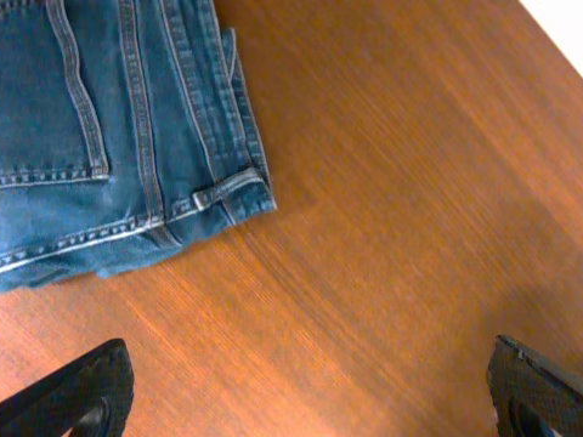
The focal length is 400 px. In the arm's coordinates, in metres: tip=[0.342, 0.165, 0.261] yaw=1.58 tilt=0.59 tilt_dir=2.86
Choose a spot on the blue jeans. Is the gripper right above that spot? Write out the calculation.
Blue jeans: pixel (108, 137)
Where the gripper would land: (256, 287)
Offset right in the picture: about -0.117 m
Offset up in the picture: about 0.116 m
Picture right, in the arm's axes = (cos(yaw), sin(yaw)) = (cos(1.58), sin(1.58)) = (-0.009, 1.000)
Picture up, in the arm's axes = (-sin(yaw), cos(yaw)) = (-1.000, -0.009)
Move = offset right * picture right + offset up * picture up = -0.117 * (-0.009, 1.000) + 0.116 * (-1.000, -0.009) = (-0.115, -0.118) m
New position = tip + move = (0.342, 0.165) + (-0.115, -0.118) = (0.227, 0.047) m
Distance to move = sqrt((-0.115)^2 + (-0.118)^2) = 0.165 m
Lined up (within 0.02 m)? 0.165 >= 0.02, so no
